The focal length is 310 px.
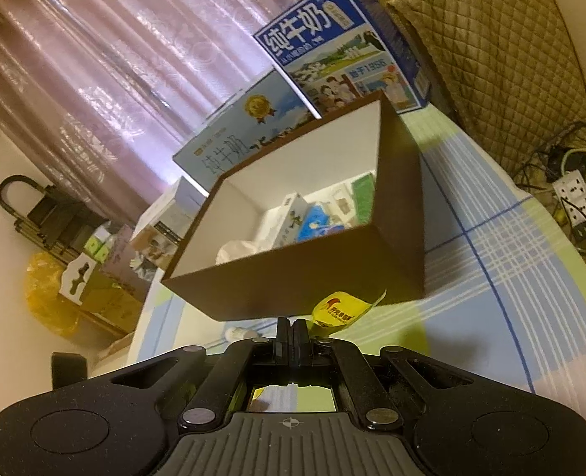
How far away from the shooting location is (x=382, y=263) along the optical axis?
10.11 inches

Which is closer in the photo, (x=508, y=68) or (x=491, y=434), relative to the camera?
(x=491, y=434)

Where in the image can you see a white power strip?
[579,204]

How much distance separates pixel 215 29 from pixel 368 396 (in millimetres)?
1565

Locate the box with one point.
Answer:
(312, 284)

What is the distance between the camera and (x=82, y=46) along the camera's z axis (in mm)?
1136

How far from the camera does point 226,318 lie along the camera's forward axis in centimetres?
46.0

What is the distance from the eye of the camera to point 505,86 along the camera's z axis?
510 millimetres

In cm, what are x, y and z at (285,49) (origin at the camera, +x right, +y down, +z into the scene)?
(-1.3, -36.0, 51.8)

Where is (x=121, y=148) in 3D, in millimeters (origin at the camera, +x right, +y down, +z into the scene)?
(-985, -527, 1565)

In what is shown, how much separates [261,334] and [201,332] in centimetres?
15.3

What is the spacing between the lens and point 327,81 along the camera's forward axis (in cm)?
54.4

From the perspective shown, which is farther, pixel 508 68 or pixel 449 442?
pixel 508 68

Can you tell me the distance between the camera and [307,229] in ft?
1.55

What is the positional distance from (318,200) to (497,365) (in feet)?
1.26

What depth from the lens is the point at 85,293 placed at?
4.345ft

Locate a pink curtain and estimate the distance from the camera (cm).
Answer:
(124,67), 124.9 cm

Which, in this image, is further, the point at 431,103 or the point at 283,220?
the point at 431,103

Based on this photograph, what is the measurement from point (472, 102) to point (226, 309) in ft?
2.04

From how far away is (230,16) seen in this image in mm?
1151
